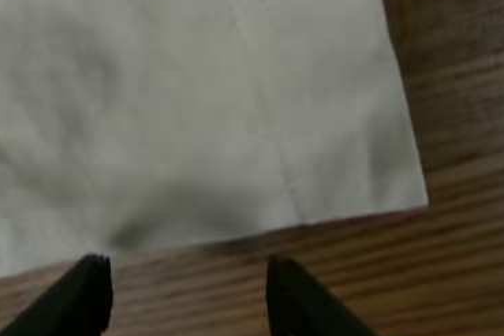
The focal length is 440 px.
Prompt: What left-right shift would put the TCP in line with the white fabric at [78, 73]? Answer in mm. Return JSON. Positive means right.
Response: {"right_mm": -23}

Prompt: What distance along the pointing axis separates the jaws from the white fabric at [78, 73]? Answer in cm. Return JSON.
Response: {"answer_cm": 1.7}

